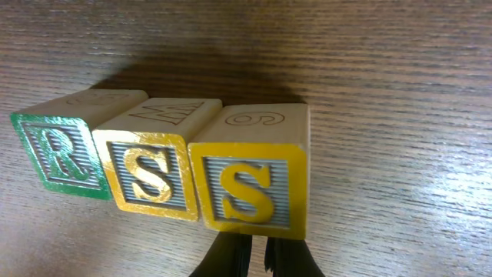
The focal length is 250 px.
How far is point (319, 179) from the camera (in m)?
0.095
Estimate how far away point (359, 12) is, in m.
0.069
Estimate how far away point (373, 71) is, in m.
0.074
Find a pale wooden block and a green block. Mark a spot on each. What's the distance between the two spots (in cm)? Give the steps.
Pale wooden block: pixel (248, 150), depth ≈ 6.1 cm
Green block: pixel (55, 135), depth ≈ 7.6 cm
Difference across the image ≈ 5.9 cm
Depth difference = 7.6 - 6.1 = 1.5 cm
Straight-line distance = √(difference across the image² + depth difference²) = √(5.9² + 1.5²) = 6.1 cm
